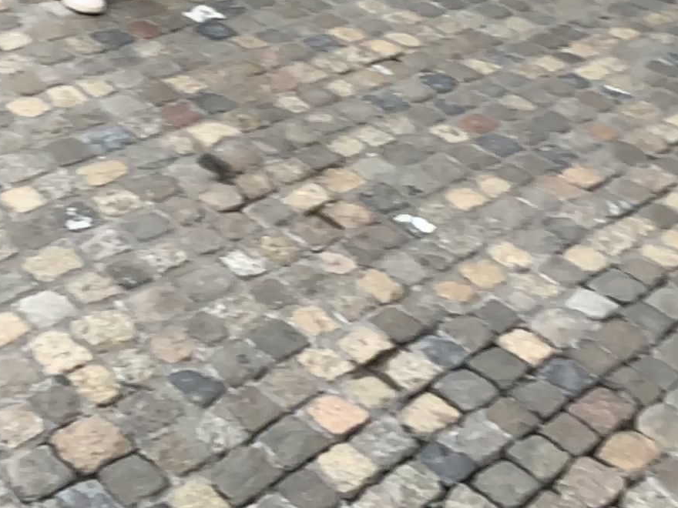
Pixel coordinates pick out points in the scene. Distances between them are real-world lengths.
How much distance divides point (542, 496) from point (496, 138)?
3.79 ft

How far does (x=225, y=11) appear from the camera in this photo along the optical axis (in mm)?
3302

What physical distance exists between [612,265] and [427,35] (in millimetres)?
1088

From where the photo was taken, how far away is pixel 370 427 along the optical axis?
2.05m

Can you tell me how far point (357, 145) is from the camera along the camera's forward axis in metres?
2.81

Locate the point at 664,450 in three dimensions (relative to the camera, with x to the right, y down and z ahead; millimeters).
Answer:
(538, 324, 2131)

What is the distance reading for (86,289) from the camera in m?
2.21

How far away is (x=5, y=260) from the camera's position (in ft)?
7.35

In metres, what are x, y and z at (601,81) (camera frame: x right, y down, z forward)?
(0.70, -0.46, 3.31)

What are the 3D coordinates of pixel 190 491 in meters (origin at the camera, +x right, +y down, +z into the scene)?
(-0.22, 0.36, 1.87)

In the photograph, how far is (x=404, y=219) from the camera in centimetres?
258

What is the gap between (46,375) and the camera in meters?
2.01

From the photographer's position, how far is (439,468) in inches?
78.9

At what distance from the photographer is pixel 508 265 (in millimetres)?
2505
